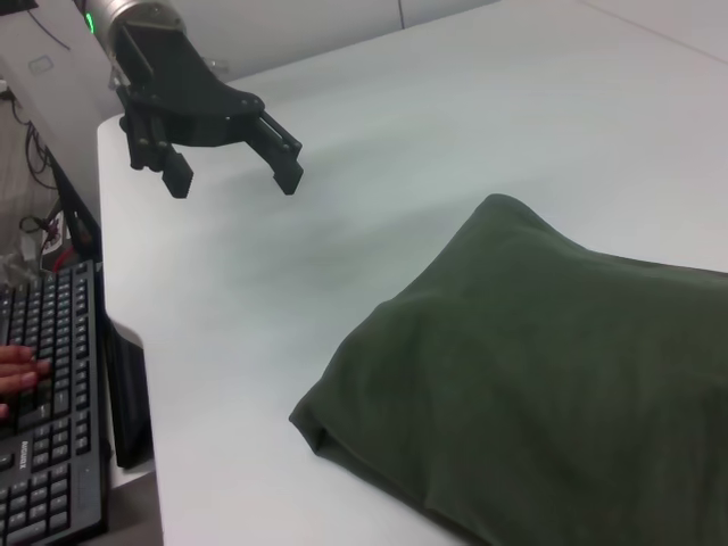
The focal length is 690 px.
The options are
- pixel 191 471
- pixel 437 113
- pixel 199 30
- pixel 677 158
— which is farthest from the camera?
pixel 199 30

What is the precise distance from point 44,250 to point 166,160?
162.4 cm

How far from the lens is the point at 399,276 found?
489mm

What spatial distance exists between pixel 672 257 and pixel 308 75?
50.6 centimetres

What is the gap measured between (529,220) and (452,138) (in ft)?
0.557

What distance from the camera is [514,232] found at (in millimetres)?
485

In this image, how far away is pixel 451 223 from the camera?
1.736 ft

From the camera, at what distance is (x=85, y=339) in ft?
2.599

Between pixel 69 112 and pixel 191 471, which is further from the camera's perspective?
pixel 69 112

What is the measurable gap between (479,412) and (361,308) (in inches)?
5.17

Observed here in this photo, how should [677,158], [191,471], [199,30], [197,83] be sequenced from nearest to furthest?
[191,471], [197,83], [677,158], [199,30]

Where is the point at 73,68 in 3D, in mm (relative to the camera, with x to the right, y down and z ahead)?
(-665, -463, 1559)

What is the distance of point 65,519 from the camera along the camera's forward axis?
59.2 cm

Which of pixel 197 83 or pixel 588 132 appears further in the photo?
pixel 588 132

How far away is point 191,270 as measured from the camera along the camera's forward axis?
541mm

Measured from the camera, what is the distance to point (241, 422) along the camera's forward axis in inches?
16.05

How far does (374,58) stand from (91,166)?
3.676ft

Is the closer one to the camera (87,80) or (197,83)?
(197,83)

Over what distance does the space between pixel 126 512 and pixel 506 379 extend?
44.7cm

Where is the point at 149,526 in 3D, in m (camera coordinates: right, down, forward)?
(-0.216, 0.245, 0.679)

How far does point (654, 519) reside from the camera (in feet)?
1.013

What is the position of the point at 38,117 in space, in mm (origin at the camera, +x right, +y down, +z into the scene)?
(-763, -362, 1599)

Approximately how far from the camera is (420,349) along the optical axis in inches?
15.84
